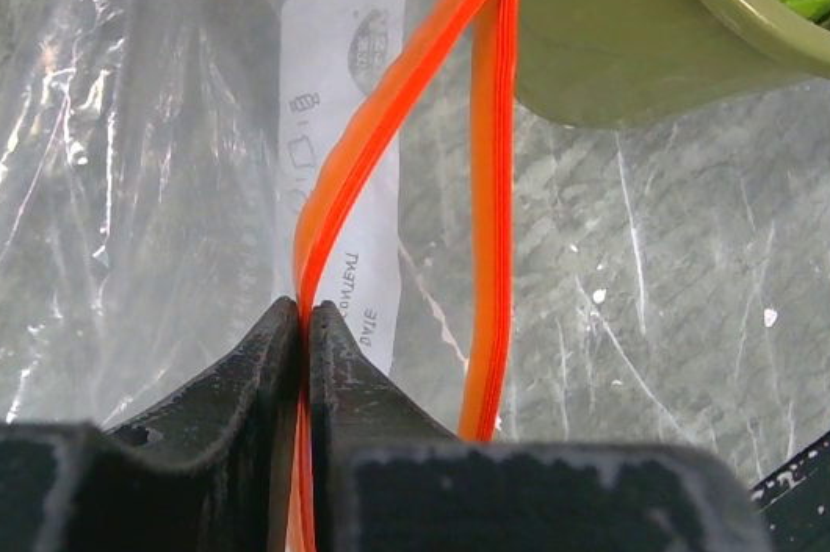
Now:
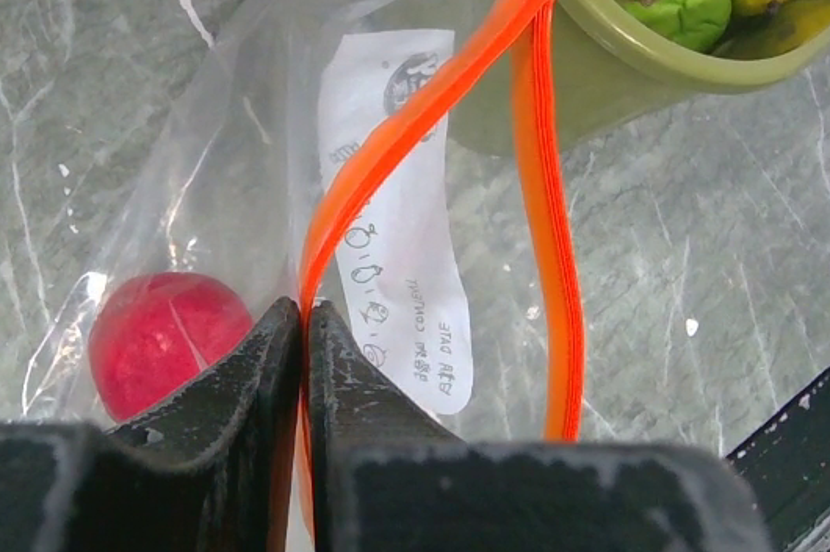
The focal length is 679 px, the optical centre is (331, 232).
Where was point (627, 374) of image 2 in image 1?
[695, 365]
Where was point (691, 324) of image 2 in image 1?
[769, 314]
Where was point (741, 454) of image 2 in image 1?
[812, 454]
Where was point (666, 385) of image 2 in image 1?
[737, 378]
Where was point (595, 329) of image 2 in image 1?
[665, 315]
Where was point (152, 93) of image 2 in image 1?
[204, 48]
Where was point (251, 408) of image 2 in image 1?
on the gripper
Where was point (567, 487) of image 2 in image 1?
on the gripper
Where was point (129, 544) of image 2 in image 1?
on the gripper
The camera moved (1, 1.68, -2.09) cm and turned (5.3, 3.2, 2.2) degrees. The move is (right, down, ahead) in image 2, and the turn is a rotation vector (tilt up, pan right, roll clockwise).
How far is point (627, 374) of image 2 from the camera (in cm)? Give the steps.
Same point in image 1: (695, 365)
Lens distortion: small
Corrected for the turn = (695, 365) rotated by (-5.3, -3.2, -2.2) degrees = (661, 413)
Parallax in y = 413 − 374 = 39 px
Pixels from centre = 413 − 232 = 181 px
Depth = (focal length × move down − pixels from centre × move ahead) ÷ parallax = (679 × 1.68 − 181 × (-2.09)) ÷ 39 = (1140.72 − (-378.29)) ÷ 39 = 1519.01 ÷ 39 = 38.9 cm
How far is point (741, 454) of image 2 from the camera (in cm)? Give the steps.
Same point in image 1: (812, 454)
Lens distortion: small
Corrected for the turn = (812, 454) rotated by (-5.3, -3.2, -2.2) degrees = (781, 498)
Parallax in y = 498 − 454 = 44 px
Pixels from centre = 498 − 232 = 266 px
Depth = (focal length × move down − pixels from centre × move ahead) ÷ parallax = (679 × 1.68 − 266 × (-2.09)) ÷ 44 = (1140.72 − (-555.94)) ÷ 44 = 1696.66 ÷ 44 = 38.6 cm
